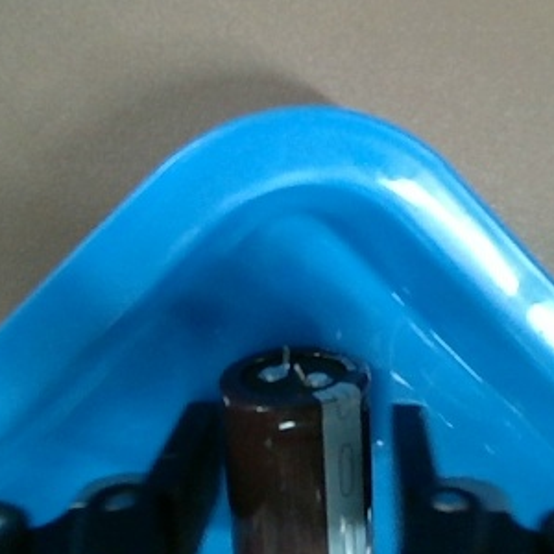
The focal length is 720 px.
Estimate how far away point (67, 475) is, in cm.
15.1
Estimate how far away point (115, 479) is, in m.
0.124
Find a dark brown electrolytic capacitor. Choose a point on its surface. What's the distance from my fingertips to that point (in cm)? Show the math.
Where the fingertips would meet: at (302, 470), depth ≈ 16.4 cm
Dark brown electrolytic capacitor: at (290, 499), depth ≈ 13.2 cm
Forward = object depth − fingertip depth = 13.2 − 16.4 = -3.2 cm
Right of the fingertips ≈ 0.0 cm
Down from the fingertips ≈ -0.7 cm
Distance = √(forward² + right² + down²) = √((-3.2)² + 0.0² + (-0.7)²) = 3.3 cm
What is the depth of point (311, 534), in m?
0.133
